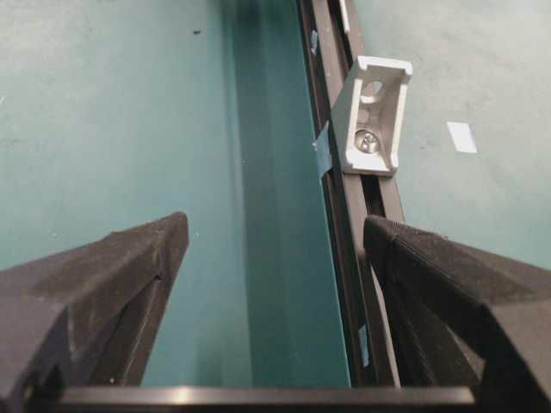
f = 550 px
Looking at this photo, what's the depth of the spot at <164, 379>? I need it in mm.
About 171 mm.

Looking at this photo, what's the depth of the bracket at <372, 116>? I need it in mm.
About 193 mm.

Looking at this photo, what's the depth of the spot at <268, 229>? I need it in mm.
About 208 mm.

